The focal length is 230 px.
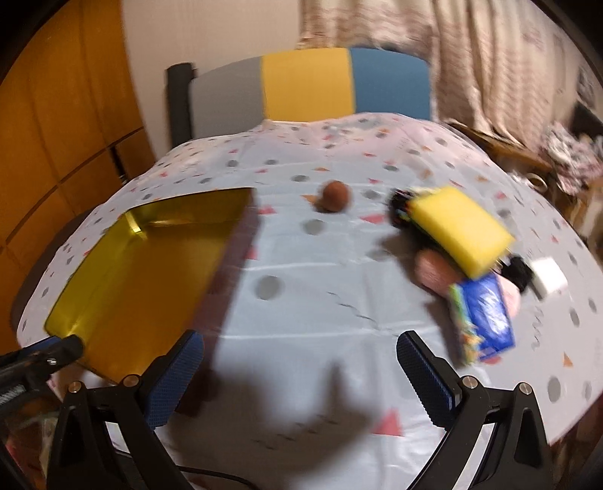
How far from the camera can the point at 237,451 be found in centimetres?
13.1

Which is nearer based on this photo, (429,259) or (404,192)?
(429,259)

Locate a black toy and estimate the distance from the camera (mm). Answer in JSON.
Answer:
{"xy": [400, 207], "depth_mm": 299}

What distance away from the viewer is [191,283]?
0.855ft

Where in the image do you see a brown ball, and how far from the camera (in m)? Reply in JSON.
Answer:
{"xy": [335, 196], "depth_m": 0.312}

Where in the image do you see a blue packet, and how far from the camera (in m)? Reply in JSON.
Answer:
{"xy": [486, 320], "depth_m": 0.147}

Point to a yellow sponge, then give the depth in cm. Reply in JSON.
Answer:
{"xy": [460, 230], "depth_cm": 18.2}

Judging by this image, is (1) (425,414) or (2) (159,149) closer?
(1) (425,414)

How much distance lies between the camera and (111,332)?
0.704 feet

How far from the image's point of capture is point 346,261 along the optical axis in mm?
265

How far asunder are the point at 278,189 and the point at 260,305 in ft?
0.810

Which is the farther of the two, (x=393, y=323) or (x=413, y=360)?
(x=393, y=323)

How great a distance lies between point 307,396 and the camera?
16.2 cm

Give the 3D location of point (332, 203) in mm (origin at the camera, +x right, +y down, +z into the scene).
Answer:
(46, -85, 321)

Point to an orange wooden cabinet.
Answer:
[57,113]

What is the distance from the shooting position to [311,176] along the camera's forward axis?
431mm

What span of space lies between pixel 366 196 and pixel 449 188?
0.162 m

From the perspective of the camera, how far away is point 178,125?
962mm

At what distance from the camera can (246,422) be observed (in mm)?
149

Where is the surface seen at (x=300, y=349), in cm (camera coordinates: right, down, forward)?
(0.1, 7.6, 19.2)

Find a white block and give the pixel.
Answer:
(548, 281)

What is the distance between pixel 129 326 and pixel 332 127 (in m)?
0.853

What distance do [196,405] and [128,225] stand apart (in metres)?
0.361
